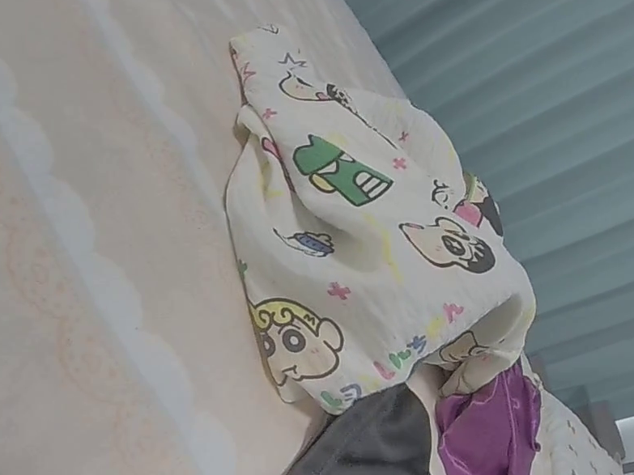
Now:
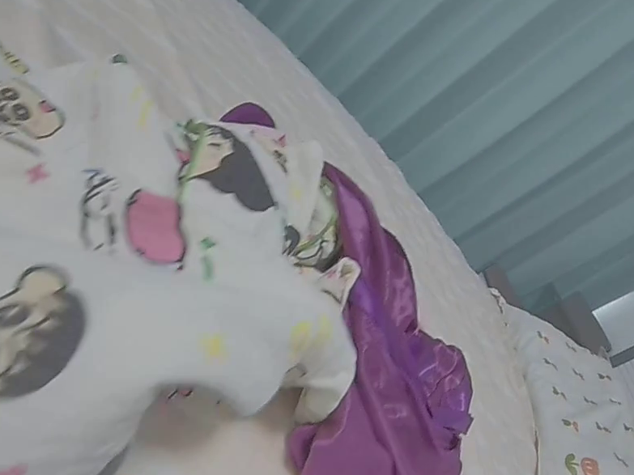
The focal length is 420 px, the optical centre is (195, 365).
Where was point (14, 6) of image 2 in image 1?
[280, 16]
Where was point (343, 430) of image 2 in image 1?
[491, 398]
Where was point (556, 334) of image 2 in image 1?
[582, 428]
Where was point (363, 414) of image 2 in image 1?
[501, 395]
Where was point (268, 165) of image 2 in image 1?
[492, 210]
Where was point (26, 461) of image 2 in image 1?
[464, 307]
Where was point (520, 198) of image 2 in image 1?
[576, 301]
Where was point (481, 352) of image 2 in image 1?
hidden
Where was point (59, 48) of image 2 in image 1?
[313, 65]
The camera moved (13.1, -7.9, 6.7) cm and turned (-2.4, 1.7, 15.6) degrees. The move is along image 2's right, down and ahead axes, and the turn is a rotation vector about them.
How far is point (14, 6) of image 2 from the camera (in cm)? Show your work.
Same point in image 1: (280, 16)
Lens distortion: too large to triangulate
Depth by eye ~ 27.5 cm
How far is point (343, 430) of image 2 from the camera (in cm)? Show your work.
Same point in image 1: (491, 398)
Lens distortion: too large to triangulate
Depth by eye ~ 21.7 cm
